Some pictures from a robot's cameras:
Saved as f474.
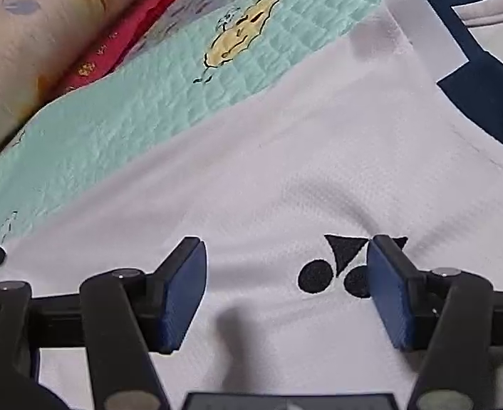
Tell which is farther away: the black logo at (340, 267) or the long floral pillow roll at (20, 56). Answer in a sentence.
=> For the black logo at (340, 267) versus the long floral pillow roll at (20, 56), the deeper object is the long floral pillow roll.
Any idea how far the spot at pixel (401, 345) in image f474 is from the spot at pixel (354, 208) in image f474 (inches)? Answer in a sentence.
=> In the real scene, the spot at pixel (401, 345) in image f474 and the spot at pixel (354, 208) in image f474 are separated by 3.1 inches, point to point.
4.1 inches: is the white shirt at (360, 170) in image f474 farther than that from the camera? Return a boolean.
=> True
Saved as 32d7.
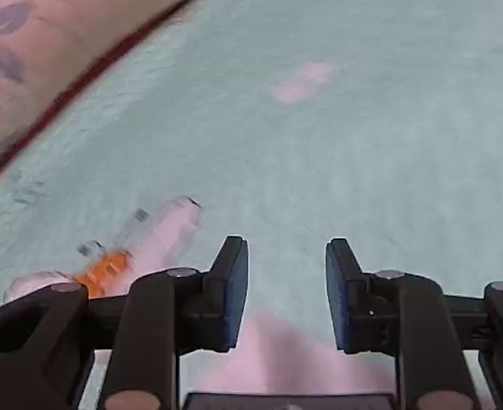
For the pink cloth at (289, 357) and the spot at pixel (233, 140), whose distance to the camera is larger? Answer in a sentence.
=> As for the pink cloth at (289, 357) and the spot at pixel (233, 140), the farther away is the spot at pixel (233, 140).
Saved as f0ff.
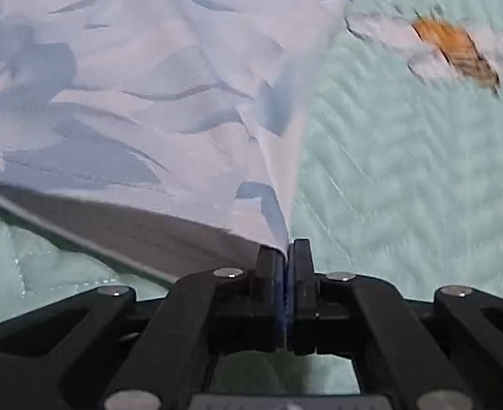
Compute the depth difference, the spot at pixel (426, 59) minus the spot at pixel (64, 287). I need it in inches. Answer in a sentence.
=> The distance from the camera to the spot at pixel (426, 59) exceeds that to the spot at pixel (64, 287) by 6.2 inches.
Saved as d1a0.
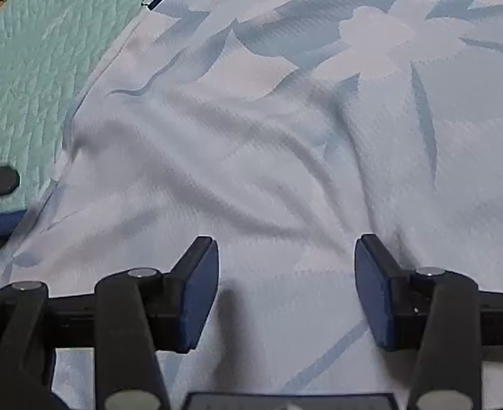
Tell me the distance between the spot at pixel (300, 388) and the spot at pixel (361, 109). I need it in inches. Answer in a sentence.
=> A straight line from the spot at pixel (300, 388) to the spot at pixel (361, 109) would be 3.8 inches long.
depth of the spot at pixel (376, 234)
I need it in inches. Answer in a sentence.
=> The camera is separated from the spot at pixel (376, 234) by 6.1 inches.
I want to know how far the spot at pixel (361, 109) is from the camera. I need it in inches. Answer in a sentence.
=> The spot at pixel (361, 109) lies at roughly 7.2 inches from the camera.
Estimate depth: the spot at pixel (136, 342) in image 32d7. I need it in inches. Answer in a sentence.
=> Seen from the camera, the spot at pixel (136, 342) in image 32d7 lies at a depth of 3.1 inches.
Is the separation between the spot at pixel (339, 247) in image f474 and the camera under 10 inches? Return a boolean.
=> True
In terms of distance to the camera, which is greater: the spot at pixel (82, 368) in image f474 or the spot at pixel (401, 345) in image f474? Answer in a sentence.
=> Comparing the spot at pixel (401, 345) in image f474 and the spot at pixel (82, 368) in image f474, the more distant object is the spot at pixel (82, 368) in image f474.
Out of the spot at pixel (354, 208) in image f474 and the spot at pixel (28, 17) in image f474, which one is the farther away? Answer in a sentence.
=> Of the spot at pixel (354, 208) in image f474 and the spot at pixel (28, 17) in image f474, the one farther from the camera is the spot at pixel (28, 17) in image f474.
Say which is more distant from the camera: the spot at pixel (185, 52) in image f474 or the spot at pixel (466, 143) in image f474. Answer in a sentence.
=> Between the spot at pixel (185, 52) in image f474 and the spot at pixel (466, 143) in image f474, the more distant from the lens is the spot at pixel (185, 52) in image f474.
